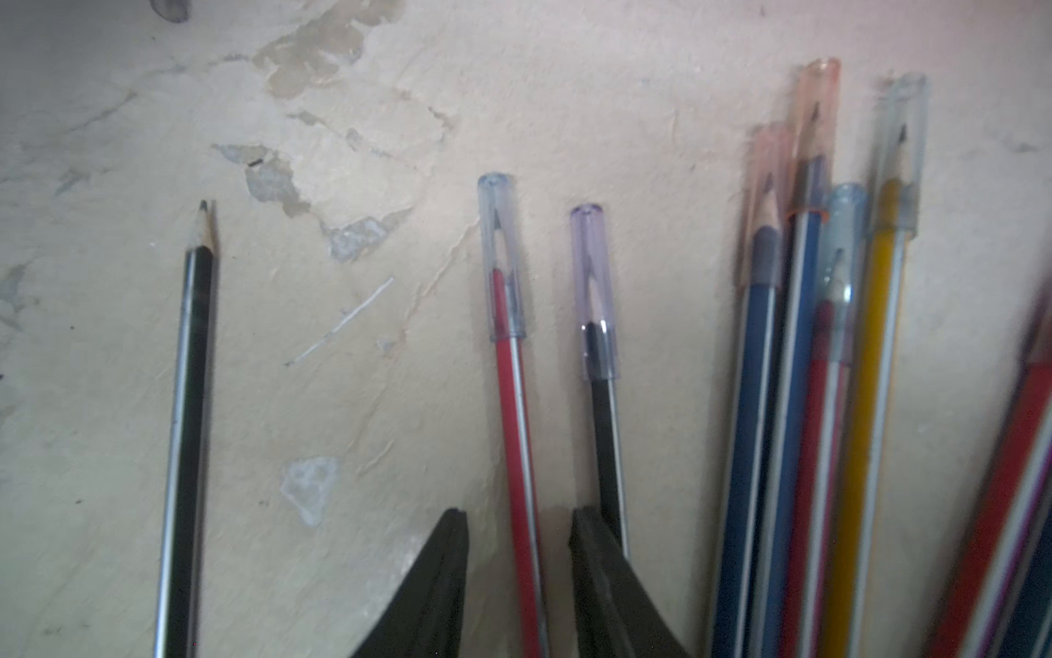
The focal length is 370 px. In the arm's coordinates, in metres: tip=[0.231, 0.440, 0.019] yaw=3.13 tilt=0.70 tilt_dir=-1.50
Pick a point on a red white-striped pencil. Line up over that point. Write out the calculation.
Red white-striped pencil: at (516, 398)
Going straight down, the gripper lands at: (522, 533)
Gap right in the picture ≈ -0.001 m
Gap up in the picture ≈ 0.033 m
Picture right, in the arm's axes = (cos(yaw), sin(yaw)) = (cos(3.13), sin(3.13)) = (-1.000, 0.012)
Picture up, in the arm's axes = (-sin(yaw), cos(yaw)) = (-0.012, -1.000)
Move = gap right × picture right + gap up × picture up = -0.001 × (-1.000, 0.012) + 0.033 × (-0.012, -1.000) = (0.001, -0.033) m
Target = tip + move = (0.231, 0.440) + (0.001, -0.033) = (0.232, 0.407) m
Length of the move = √(0.001² + (-0.033)²) = 0.033 m
Lined up already (within 0.02 m)? 0.033 ≥ 0.02, so no
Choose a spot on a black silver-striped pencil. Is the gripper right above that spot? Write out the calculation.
Black silver-striped pencil: at (185, 428)
Going straight down, the gripper lands at: (522, 533)
Gap right in the picture ≈ -0.101 m
Gap up in the picture ≈ 0.024 m
Picture right, in the arm's axes = (cos(yaw), sin(yaw)) = (cos(3.13), sin(3.13)) = (-1.000, 0.012)
Picture up, in the arm's axes = (-sin(yaw), cos(yaw)) = (-0.012, -1.000)
Move = gap right × picture right + gap up × picture up = -0.101 × (-1.000, 0.012) + 0.024 × (-0.012, -1.000) = (0.101, -0.025) m
Target = tip + move = (0.231, 0.440) + (0.101, -0.025) = (0.332, 0.415) m
Length of the move = √(0.101² + (-0.025)²) = 0.104 m
Lined up (within 0.02 m)? 0.104 ≥ 0.02, so no
